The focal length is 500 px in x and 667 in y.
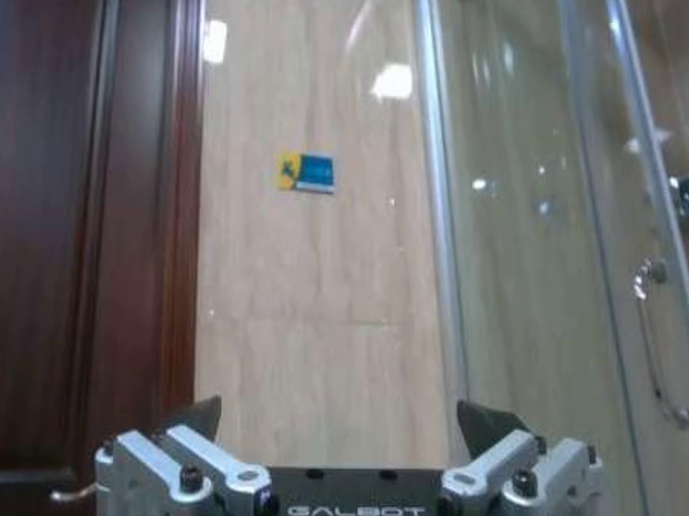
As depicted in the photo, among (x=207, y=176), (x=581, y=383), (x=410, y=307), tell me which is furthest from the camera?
(x=410, y=307)

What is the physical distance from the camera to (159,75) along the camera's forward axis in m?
1.051

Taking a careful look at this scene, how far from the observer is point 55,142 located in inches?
37.52

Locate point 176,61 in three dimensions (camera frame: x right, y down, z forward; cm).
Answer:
(-33.6, -29.5, 97.1)

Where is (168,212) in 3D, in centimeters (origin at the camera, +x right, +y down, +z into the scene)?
(-32.5, -6.3, 90.1)

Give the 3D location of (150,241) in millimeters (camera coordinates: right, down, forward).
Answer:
(-386, -25, 968)

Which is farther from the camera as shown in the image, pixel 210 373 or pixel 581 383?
pixel 210 373

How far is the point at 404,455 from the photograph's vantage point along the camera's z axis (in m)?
0.954

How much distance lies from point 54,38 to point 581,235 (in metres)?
1.039

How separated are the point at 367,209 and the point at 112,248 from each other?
515mm

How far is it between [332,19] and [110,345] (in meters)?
0.712

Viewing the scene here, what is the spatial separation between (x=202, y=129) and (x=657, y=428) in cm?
82.3

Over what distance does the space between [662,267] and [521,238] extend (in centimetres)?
27.0

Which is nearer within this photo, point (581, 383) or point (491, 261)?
point (581, 383)

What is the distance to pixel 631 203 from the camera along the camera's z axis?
708mm

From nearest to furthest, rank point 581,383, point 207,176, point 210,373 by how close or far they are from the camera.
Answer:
point 581,383, point 210,373, point 207,176

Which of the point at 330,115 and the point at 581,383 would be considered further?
the point at 330,115

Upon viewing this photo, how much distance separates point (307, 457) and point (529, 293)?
44.6 cm

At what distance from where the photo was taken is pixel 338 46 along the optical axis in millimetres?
1125

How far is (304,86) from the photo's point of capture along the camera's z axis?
1072mm

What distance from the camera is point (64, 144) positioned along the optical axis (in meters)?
0.959

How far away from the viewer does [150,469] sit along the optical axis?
5.74 inches

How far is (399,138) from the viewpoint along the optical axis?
3.686 ft
